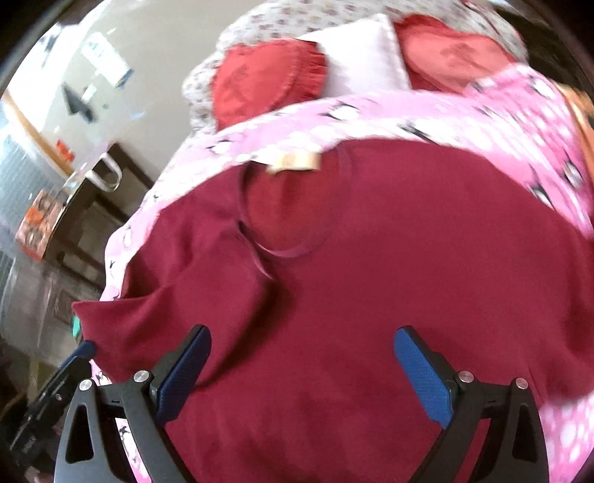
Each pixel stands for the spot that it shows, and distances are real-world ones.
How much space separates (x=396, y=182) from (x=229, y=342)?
0.169 metres

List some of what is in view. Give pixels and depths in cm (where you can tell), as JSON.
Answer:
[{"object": "orange box", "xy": [37, 223]}, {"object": "dark bench", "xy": [85, 208]}, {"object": "maroon shirt", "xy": [372, 267], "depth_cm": 13.6}, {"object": "pale label", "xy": [297, 161], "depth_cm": 18.8}]

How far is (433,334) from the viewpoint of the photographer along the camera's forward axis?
109 millimetres

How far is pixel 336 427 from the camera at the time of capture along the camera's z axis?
0.385ft

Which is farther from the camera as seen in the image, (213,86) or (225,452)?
(213,86)

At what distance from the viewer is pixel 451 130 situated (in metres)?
0.146

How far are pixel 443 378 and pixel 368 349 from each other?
0.206 feet

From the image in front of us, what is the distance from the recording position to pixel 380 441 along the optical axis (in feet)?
0.334

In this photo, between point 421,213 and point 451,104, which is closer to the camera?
point 421,213

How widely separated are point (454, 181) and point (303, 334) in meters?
0.150

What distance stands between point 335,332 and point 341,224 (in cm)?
7.1

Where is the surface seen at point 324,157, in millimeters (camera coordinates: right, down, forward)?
(22, -90, 182)

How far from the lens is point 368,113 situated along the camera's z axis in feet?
0.700

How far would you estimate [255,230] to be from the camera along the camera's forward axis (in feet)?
0.621

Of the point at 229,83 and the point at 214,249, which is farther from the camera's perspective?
the point at 229,83

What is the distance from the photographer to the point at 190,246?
0.219m

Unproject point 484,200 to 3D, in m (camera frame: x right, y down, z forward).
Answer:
(0.127, -0.042, 0.113)

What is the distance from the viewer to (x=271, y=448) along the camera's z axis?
0.128 metres
